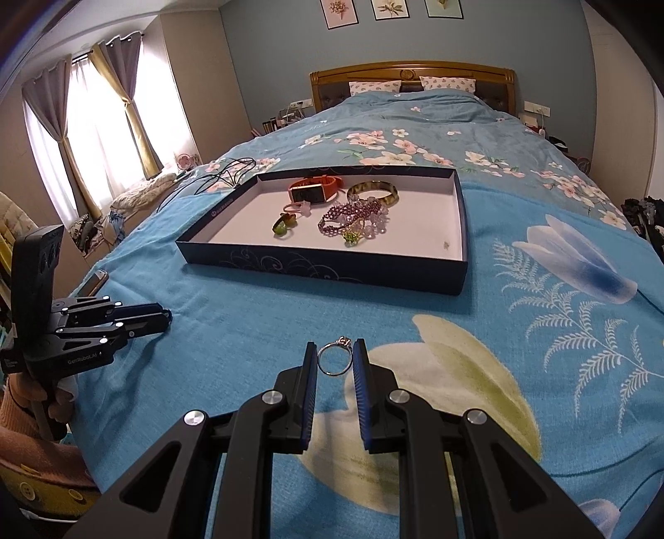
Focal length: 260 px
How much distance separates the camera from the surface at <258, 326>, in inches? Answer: 7.3
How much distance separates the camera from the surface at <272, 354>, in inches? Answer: 6.5
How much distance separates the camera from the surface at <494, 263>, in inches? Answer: 7.3
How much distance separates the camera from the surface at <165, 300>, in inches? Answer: 9.0
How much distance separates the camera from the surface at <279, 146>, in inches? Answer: 40.3
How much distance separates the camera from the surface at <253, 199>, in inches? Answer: 14.5
